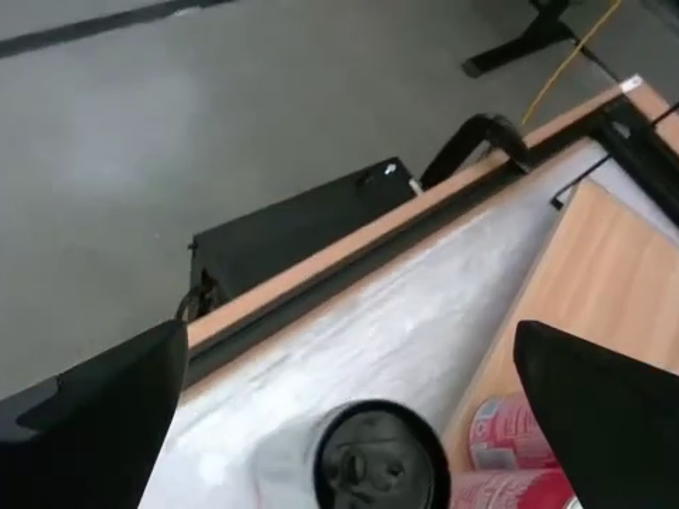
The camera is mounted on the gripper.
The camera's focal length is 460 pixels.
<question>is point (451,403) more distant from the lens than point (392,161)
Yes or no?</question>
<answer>no</answer>
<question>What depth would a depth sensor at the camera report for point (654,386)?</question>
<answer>Its depth is about 7.4cm.</answer>
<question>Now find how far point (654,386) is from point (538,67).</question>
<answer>Best guess: 223.5cm.</answer>
